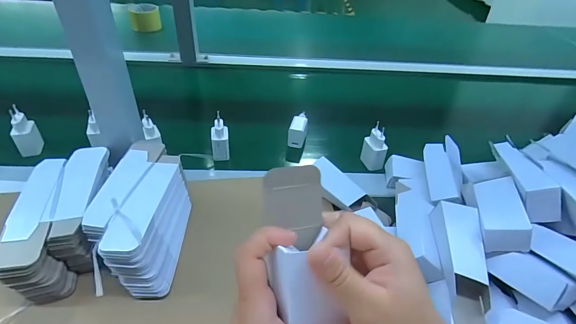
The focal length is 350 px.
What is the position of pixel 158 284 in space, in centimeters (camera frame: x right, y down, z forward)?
(-13.9, 13.2, 37.5)

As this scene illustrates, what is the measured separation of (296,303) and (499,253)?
26.7cm

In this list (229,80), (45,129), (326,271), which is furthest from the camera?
(45,129)

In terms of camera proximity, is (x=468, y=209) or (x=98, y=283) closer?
(x=98, y=283)

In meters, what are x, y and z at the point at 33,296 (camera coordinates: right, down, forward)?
(-0.261, 0.138, 0.357)

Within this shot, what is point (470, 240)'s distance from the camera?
1.203 feet

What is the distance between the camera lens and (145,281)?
1.197 ft

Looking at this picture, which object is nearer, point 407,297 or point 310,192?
point 407,297

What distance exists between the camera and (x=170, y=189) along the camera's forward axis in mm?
414

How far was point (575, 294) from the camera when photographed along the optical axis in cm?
34.8

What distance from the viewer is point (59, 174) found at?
41.5cm

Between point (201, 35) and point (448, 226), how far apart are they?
8.447ft

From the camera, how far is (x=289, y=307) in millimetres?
220

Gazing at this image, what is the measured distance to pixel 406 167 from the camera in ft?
1.713

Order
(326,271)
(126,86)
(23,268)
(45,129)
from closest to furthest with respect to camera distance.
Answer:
(326,271)
(23,268)
(126,86)
(45,129)

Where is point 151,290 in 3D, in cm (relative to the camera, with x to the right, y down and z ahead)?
(-14.5, 13.7, 37.0)

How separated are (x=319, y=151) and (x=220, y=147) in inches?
61.22

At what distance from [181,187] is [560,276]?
1.389 ft

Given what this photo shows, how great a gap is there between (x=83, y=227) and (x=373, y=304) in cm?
30.3

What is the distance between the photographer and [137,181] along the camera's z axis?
41.0cm

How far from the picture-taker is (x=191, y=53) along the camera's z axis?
2.778ft

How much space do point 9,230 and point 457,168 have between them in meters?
0.566
